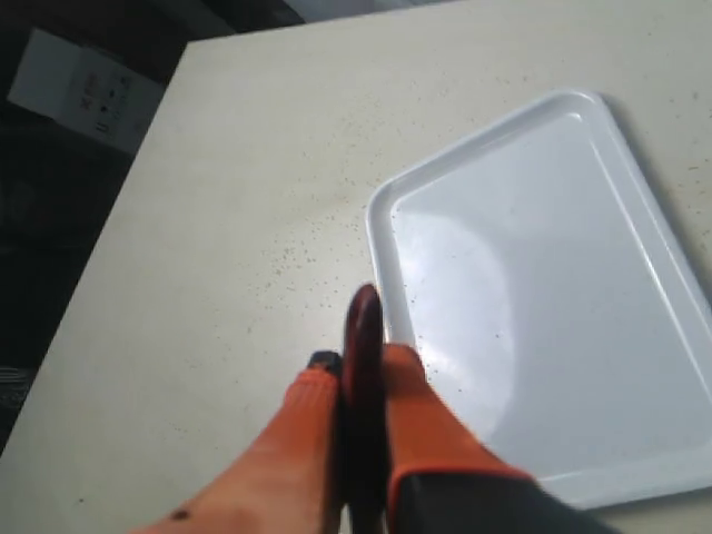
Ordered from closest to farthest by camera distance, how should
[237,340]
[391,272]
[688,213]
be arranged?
[688,213] < [391,272] < [237,340]

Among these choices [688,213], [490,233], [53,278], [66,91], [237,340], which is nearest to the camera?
[688,213]

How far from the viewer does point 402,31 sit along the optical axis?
20.77 inches

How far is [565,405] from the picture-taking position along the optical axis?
1.053ft

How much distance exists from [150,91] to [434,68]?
119.2cm

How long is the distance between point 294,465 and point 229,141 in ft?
1.983

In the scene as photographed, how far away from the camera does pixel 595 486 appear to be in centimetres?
29.5

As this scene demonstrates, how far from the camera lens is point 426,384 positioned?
0.322ft

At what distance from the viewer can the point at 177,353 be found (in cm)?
56.3

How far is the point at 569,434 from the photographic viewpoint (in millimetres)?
315

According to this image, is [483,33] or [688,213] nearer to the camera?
[688,213]

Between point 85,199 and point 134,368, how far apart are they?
1.162 metres

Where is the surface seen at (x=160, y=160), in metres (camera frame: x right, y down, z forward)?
(-0.256, -0.110, 0.726)

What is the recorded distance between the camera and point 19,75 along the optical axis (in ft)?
4.126

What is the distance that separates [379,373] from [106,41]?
1.695 metres

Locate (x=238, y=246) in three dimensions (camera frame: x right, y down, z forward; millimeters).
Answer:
(-119, 2, 564)

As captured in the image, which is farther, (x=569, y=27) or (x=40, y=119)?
(x=40, y=119)

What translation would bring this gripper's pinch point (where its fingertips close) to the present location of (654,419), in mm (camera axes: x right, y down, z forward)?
(157, 59, 172)

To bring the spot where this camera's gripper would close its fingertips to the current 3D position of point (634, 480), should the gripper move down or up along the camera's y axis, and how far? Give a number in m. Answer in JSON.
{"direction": "down", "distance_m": 0.088}

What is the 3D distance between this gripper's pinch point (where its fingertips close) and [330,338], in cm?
33.0

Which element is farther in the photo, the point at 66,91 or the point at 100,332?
the point at 66,91

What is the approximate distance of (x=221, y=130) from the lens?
0.662 meters

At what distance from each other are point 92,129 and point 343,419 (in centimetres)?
147.0

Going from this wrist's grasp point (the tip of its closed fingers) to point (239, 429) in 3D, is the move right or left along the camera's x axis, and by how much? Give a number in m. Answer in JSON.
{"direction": "left", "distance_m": 0.100}

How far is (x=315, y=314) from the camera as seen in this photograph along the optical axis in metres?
0.467

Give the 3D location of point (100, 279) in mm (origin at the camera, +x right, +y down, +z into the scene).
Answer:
(-327, 46, 711)

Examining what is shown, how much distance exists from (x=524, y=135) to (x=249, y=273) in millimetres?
286
